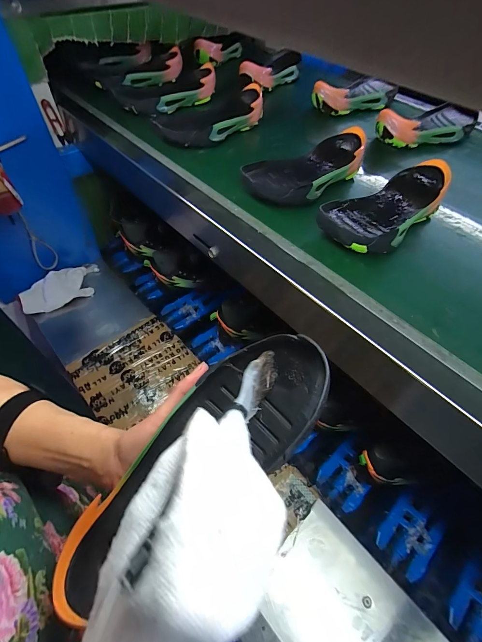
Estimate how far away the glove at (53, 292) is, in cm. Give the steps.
Edges: (19, 302), (99, 271)
Actual size ≈ 22.6 cm
Size in the image = √((99 - 19)² + (302 - 271)²) = 86 px
Focal length ≈ 310 px
Depth = focal length · actual size / size in the image = 310 · 22.6 / 86 = 81.5 cm
